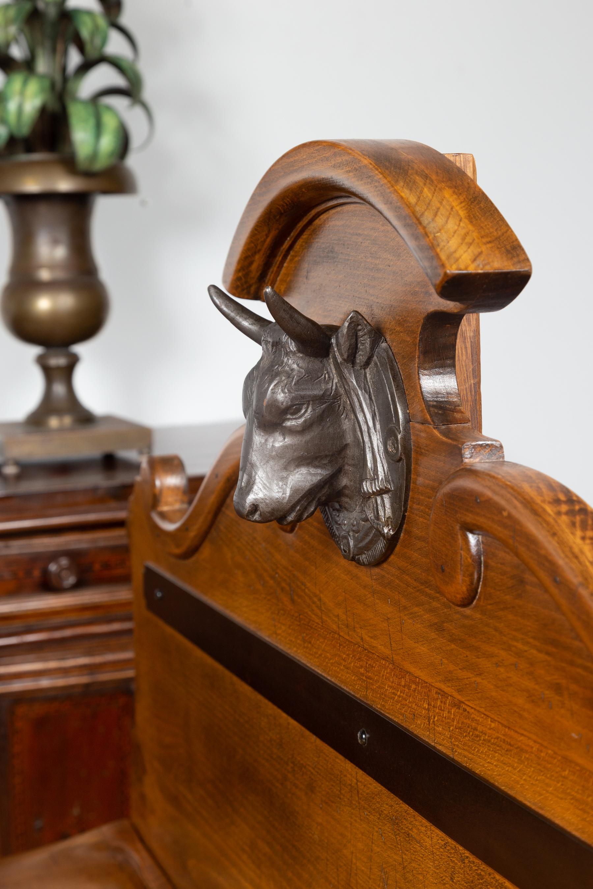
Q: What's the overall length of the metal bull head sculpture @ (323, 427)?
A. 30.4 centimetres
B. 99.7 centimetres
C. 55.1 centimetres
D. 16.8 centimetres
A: D.
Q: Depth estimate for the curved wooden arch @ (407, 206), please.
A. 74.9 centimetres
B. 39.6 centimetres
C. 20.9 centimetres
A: A.
